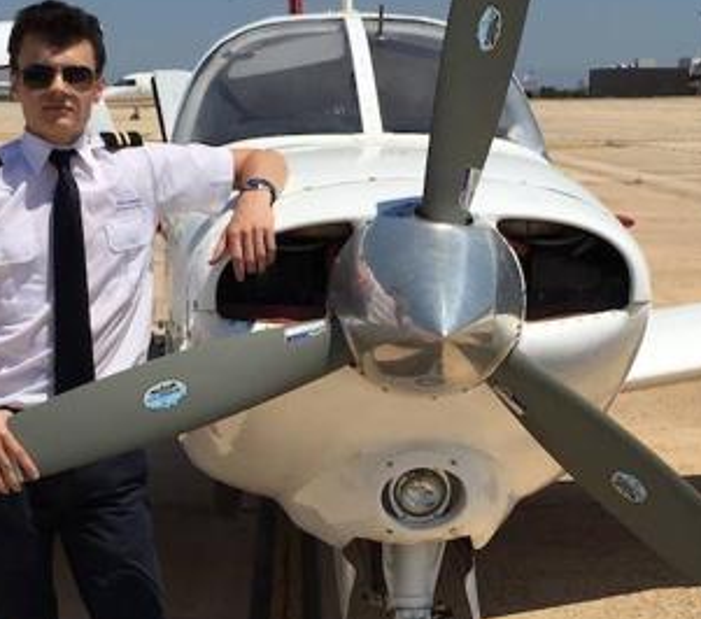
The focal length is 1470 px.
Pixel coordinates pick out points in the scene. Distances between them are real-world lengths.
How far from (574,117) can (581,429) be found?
74280mm

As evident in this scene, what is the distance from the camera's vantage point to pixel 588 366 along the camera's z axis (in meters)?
3.68

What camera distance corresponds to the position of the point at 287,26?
5748mm

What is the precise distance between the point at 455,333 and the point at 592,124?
6276 centimetres

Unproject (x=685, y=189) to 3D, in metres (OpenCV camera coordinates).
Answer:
(6.09, -2.17, 26.60)

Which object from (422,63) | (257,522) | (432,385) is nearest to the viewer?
(432,385)

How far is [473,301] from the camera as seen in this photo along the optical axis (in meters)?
3.15

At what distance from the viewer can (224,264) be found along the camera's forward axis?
3.70m

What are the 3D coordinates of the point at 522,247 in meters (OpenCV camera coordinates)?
(0.47, -0.17, 3.98)

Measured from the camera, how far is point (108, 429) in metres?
3.25

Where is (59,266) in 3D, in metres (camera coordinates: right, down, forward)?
(-0.68, -0.10, 3.46)

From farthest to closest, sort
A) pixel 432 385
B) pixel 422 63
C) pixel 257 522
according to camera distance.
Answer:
pixel 257 522
pixel 422 63
pixel 432 385

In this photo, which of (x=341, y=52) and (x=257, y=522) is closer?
(x=341, y=52)

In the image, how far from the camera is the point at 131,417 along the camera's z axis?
3.26 metres

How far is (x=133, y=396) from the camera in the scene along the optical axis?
3277 mm

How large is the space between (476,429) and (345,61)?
2106 millimetres

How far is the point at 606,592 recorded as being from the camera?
19.1ft

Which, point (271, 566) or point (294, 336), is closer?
point (294, 336)

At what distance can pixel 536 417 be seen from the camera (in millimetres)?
3443

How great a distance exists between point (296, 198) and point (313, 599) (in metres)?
2.43

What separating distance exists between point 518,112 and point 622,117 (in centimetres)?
7165

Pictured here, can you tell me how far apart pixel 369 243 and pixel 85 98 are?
2.68 feet

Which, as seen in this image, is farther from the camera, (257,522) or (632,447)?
(257,522)
